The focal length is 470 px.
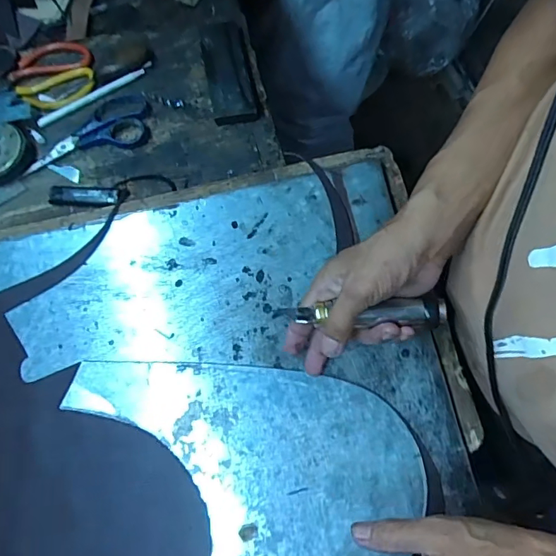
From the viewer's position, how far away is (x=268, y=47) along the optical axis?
1070 millimetres

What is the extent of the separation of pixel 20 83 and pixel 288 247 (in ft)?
1.323

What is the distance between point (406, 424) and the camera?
424mm

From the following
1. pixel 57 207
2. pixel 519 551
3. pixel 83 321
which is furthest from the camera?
pixel 57 207

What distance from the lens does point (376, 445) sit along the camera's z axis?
41.8cm

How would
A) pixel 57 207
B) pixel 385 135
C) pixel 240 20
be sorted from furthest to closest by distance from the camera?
pixel 385 135 → pixel 240 20 → pixel 57 207

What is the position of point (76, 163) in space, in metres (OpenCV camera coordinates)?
(-0.237, -0.135, 0.554)

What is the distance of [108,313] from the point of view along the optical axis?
1.541 feet

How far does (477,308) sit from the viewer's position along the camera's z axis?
0.407 m

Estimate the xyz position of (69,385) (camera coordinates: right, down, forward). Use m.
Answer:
(-0.198, 0.102, 0.446)

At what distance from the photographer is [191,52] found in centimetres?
60.3

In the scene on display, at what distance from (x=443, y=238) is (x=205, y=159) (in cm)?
30.1

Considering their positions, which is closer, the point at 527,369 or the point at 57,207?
the point at 527,369

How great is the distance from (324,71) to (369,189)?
2.518ft

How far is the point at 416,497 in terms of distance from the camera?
40.3 centimetres

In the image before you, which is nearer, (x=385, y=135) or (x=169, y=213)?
(x=169, y=213)

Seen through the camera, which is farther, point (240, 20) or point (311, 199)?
point (240, 20)

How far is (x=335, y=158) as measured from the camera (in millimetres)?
506

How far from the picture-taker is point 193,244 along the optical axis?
0.488 metres

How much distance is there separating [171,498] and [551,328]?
0.332 meters

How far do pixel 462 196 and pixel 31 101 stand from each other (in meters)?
0.516

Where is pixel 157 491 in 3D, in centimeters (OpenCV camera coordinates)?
(-10.7, 18.9, 41.8)

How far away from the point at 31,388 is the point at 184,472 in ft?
0.551
